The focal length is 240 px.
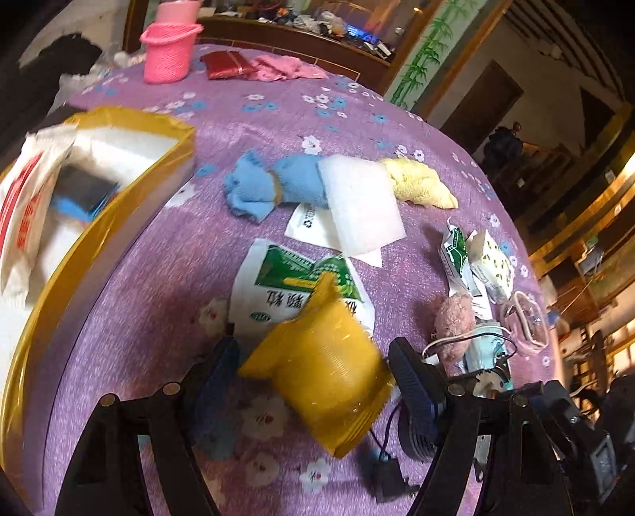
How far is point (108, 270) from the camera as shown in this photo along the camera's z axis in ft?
0.318

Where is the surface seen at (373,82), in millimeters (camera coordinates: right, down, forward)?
(271, -863, 830)

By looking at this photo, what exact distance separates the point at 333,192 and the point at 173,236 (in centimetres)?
10.3

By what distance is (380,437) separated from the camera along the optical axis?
0.115 meters

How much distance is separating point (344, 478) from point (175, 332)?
119 mm

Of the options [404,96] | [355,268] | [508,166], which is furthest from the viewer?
[508,166]

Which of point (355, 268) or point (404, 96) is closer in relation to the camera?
point (355, 268)

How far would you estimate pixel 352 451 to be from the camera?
0.107 meters

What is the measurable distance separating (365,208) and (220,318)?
0.120 metres

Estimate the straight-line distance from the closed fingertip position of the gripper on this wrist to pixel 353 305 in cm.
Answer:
2.9

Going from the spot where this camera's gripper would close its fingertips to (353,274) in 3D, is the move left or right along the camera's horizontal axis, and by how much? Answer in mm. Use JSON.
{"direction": "right", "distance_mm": 25}

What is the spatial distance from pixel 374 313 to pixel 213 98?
0.312 m

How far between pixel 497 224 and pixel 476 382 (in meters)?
0.334

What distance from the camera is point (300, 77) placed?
36.5cm

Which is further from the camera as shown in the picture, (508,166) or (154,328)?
(508,166)

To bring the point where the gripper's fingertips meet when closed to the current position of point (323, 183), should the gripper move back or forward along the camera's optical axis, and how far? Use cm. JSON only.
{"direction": "forward", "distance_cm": 2.0}

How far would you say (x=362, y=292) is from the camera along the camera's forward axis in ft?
0.485

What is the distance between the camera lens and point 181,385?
69 millimetres

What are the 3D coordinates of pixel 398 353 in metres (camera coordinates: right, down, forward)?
(0.037, 0.034, 0.098)

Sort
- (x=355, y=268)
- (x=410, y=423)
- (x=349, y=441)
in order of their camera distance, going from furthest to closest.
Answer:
(x=355, y=268)
(x=410, y=423)
(x=349, y=441)

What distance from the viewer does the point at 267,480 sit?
8.5cm

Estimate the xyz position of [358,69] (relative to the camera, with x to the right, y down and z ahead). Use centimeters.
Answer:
(19.8, -89.6, 77.7)

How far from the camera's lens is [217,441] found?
8.7 cm

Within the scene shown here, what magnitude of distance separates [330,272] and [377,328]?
50 millimetres

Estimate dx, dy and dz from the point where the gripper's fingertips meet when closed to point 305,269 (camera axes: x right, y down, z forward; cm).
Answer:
(-0.4, -3.7, 0.2)

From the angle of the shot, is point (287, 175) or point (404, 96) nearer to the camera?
point (287, 175)

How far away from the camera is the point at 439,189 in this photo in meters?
0.240
